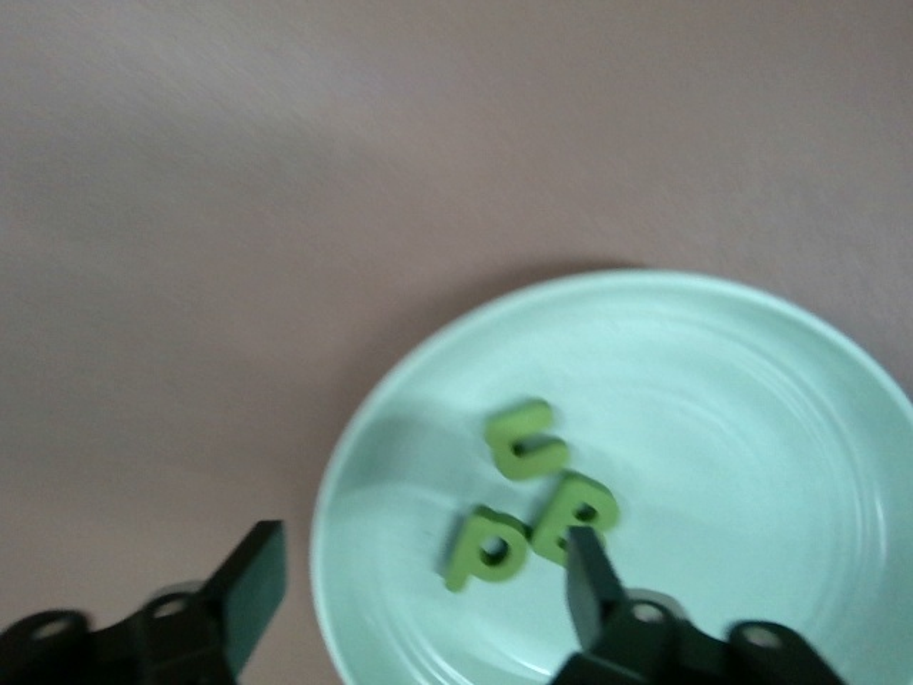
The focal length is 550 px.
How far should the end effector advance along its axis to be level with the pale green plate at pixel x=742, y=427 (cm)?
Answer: About 1.8 centimetres.
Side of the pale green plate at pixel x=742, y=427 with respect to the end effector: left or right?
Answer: Looks like right.
